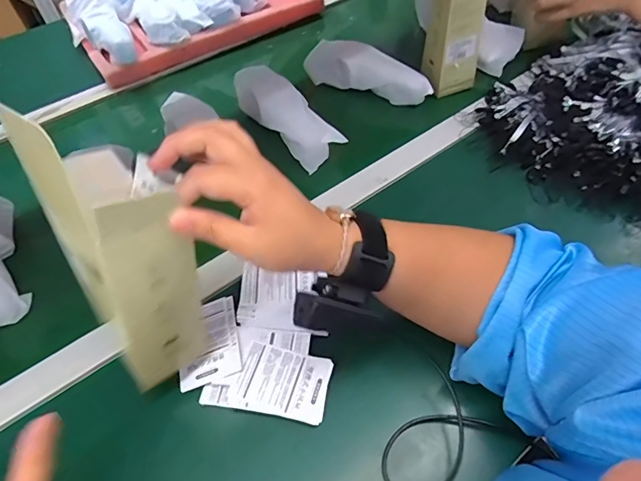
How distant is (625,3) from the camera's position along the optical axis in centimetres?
61.0

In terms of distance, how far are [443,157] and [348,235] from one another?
13.81 inches

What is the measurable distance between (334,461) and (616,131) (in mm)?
488

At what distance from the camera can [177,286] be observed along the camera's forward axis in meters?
0.32

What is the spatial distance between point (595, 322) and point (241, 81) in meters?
0.54

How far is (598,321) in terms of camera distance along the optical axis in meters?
0.27

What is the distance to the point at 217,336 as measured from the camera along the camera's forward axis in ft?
1.36

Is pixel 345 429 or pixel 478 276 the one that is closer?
pixel 478 276

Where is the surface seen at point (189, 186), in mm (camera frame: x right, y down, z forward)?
(-80, -33, 264)

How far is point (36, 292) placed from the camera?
0.48 meters

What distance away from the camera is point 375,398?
39.4cm

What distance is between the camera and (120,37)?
26.80 inches

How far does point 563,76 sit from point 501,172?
196 millimetres

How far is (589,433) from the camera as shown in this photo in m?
0.23

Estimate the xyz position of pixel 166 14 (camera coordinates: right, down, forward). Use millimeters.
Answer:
(-264, -386, 732)

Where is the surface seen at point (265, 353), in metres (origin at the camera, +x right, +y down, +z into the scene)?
(-0.052, 0.107, 0.403)

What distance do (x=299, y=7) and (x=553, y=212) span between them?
2.002 feet

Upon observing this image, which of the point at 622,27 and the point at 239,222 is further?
the point at 622,27

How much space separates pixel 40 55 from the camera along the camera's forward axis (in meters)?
0.80

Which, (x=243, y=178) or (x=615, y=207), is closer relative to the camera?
(x=243, y=178)

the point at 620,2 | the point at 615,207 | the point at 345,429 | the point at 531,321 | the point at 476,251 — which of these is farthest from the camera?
the point at 620,2

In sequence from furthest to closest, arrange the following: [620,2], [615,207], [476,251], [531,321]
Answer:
[620,2] > [615,207] > [476,251] > [531,321]

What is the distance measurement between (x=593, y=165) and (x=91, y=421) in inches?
24.11
